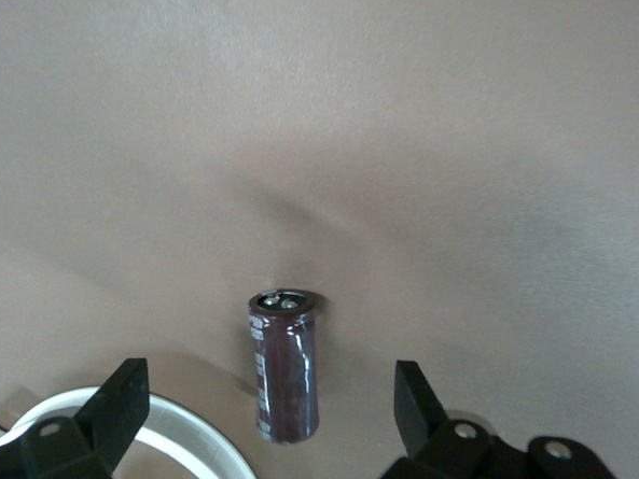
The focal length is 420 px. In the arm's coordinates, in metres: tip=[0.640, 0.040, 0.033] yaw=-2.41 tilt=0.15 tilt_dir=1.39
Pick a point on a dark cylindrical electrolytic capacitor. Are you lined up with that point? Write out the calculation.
Dark cylindrical electrolytic capacitor: pixel (280, 312)
Spot straight below the gripper: (276, 366)
Offset right in the image ≈ 0.002 m
Offset up in the image ≈ 0.023 m
Image right, in the arm's axes = (cos(yaw), sin(yaw)) = (cos(-2.41), sin(-2.41)) = (-0.744, -0.668)
Image up, in the arm's axes = (-sin(yaw), cos(yaw)) = (0.668, -0.744)
Move = offset right × image right + offset up × image up = 0.002 × (-0.744, -0.668) + 0.023 × (0.668, -0.744) = (0.014, -0.018) m
Goal = tip + move = (0.640, 0.040) + (0.014, -0.018) = (0.654, 0.022) m
Distance to move = √(0.014² + (-0.018)²) = 0.023 m
Lined up (within 0.02 m)? 0.023 ≥ 0.02, so no
